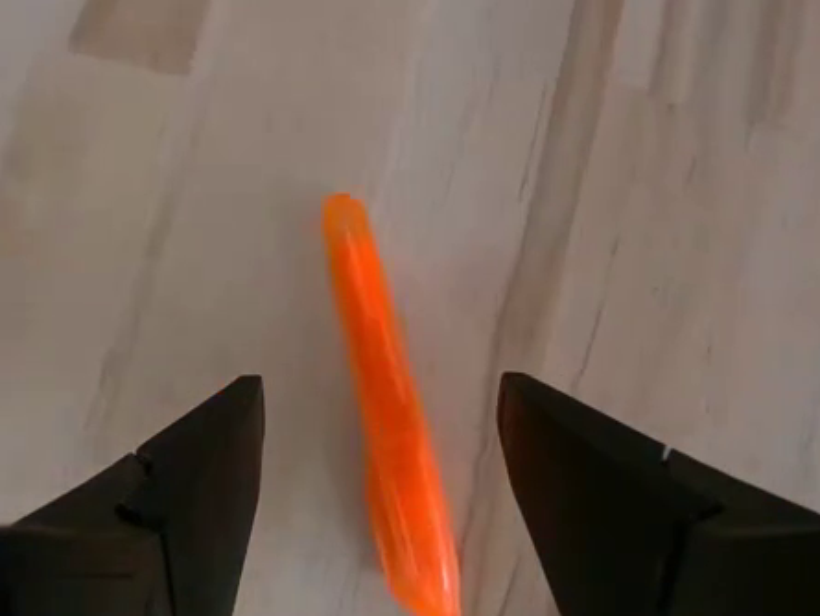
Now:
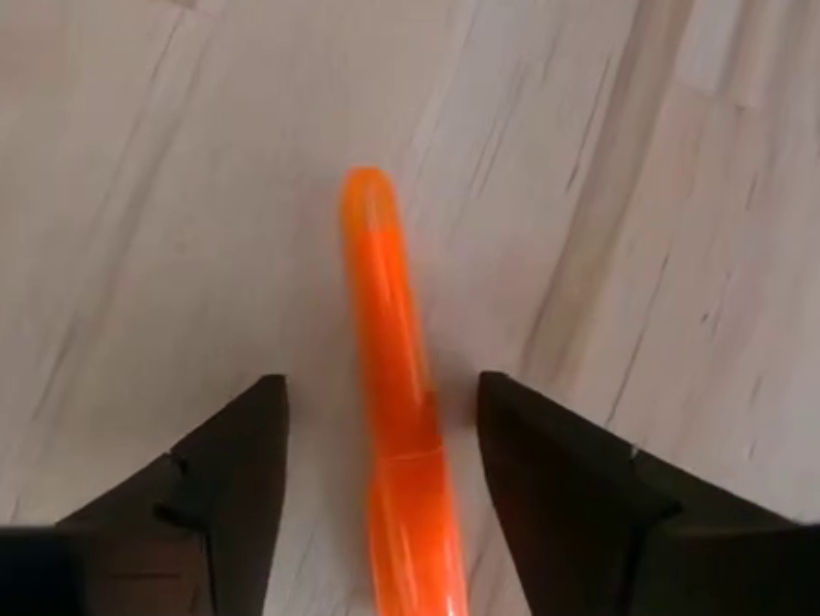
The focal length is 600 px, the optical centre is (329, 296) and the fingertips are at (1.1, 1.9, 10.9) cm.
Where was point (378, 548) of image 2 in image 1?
[379, 519]
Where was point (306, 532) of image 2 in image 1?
[318, 505]
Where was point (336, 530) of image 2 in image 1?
[342, 503]
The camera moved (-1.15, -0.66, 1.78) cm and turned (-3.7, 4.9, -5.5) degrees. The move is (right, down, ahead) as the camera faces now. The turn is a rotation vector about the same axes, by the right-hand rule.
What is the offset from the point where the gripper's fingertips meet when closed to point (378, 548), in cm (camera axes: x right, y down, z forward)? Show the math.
Match in image 1: (379, 519)
Lens distortion: small
Without the rotation = (379, 519) rotated by (3.7, -4.9, 5.5) degrees = (308, 477)
Parallax in y = 477 - 548 = -71 px
Pixels from centre = 477 - 296 = 181 px
Depth = (focal length · move down - pixels from centre · move ahead) / parallax = (600 · (-0.66) - 181 · 1.78) / (-71) = (-396 - 322.18) / (-71) = -718.18 / (-71) = 10.1 cm
Right of the camera = (x - centre x) · depth / focal length = (378 - 329) · 10.1 / 600 = 0.8 cm
Down from the camera = (y - centre y) · depth / focal length = (548 - 296) · 10.1 / 600 = 4.2 cm
From the fingertips = (right, down, depth) - fingertips = (0.8, 4.2, 10.1) - (1.1, 1.9, 10.9) = (-0.3, 2.3, -0.8) cm
Is that point where the fingertips would close? no
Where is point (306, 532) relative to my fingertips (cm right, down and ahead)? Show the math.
Match in image 1: (318, 505)
Lens distortion: small
Without the rotation = (318, 505) rotated by (3.7, -4.9, 5.5) degrees = (249, 459)
Parallax in y = 459 - 532 = -73 px
Pixels from centre = 459 - 296 = 163 px
Depth = (focal length · move down - pixels from centre · move ahead) / parallax = (600 · (-0.66) - 163 · 1.78) / (-73) = (-396 - 290.14) / (-73) = -686.14 / (-73) = 9.4 cm
Right of the camera = (x - centre x) · depth / focal length = (306 - 329) · 9.4 / 600 = -0.4 cm
Down from the camera = (y - centre y) · depth / focal length = (532 - 296) · 9.4 / 600 = 3.7 cm
From the fingertips = (right, down, depth) - fingertips = (-0.4, 3.7, 9.4) - (1.1, 1.9, 10.9) = (-1.5, 1.8, -1.5) cm
Is that point where the fingertips would close? maybe
